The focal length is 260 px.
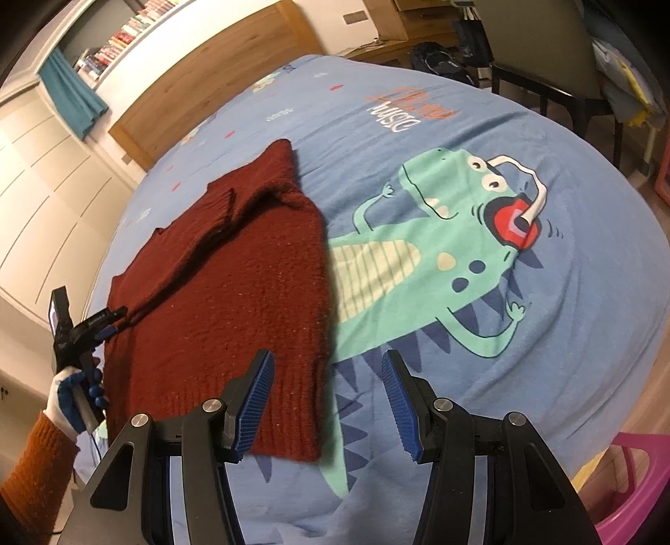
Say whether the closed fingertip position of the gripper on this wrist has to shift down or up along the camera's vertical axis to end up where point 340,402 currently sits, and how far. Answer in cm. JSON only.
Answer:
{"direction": "down", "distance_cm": 5.2}

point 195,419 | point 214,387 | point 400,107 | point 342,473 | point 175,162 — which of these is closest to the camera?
point 195,419

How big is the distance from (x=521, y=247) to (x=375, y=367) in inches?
6.11

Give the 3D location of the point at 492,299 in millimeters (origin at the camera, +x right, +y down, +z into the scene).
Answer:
(122, 9, 167)

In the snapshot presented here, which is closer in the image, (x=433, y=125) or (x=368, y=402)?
(x=368, y=402)

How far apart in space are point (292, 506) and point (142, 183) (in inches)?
71.96

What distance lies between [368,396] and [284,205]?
0.763ft

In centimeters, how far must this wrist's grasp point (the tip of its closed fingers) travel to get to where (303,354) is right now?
7.0

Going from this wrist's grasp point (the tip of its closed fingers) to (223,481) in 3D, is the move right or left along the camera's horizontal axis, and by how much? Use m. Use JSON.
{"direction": "left", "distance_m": 0.026}

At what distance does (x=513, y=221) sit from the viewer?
0.590 feet

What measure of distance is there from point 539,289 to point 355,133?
346 millimetres

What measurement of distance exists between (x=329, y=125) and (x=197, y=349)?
1.411ft

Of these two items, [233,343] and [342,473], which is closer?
[342,473]

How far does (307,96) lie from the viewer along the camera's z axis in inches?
24.19

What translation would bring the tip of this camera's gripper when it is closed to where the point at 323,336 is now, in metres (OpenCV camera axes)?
(-0.006, 0.001, 0.066)

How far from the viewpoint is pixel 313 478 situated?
168mm

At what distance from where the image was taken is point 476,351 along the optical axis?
0.161 meters

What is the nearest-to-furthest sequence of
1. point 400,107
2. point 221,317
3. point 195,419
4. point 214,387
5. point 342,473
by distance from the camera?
point 195,419 < point 342,473 < point 214,387 < point 221,317 < point 400,107

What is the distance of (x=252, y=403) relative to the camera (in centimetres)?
8.0

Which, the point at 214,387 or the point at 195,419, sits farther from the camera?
the point at 214,387

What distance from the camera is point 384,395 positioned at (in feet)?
0.584

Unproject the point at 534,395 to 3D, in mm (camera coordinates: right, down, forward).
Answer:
(140, 74, 125)

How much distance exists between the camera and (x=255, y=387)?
0.282ft

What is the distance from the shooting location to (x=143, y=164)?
57.22 inches

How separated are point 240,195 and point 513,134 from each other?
39.1 cm

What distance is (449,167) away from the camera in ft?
0.777

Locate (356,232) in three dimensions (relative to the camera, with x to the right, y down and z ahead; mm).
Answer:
(26, -53, 248)
